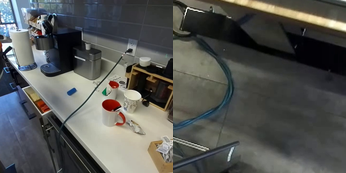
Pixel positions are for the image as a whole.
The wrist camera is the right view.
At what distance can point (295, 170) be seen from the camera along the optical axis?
120.7 centimetres

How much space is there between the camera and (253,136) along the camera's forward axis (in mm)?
1237

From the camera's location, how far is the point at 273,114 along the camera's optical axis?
4.040ft

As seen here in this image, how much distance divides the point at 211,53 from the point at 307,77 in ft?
1.022

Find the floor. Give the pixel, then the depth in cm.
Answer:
[300,115], 121.6 cm

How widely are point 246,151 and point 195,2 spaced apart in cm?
50.9

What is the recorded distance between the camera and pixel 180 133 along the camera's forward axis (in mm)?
1272

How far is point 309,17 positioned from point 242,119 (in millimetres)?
787

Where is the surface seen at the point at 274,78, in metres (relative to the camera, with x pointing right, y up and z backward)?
(0.042, 0.023, -1.237)

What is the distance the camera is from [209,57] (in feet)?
4.188

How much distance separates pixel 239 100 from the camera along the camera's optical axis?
4.106 feet

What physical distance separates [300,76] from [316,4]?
747 mm

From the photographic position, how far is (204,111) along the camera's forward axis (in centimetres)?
126.7

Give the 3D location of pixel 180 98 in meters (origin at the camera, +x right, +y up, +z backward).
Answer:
(-0.263, -0.039, -1.283)

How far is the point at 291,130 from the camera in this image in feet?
3.997
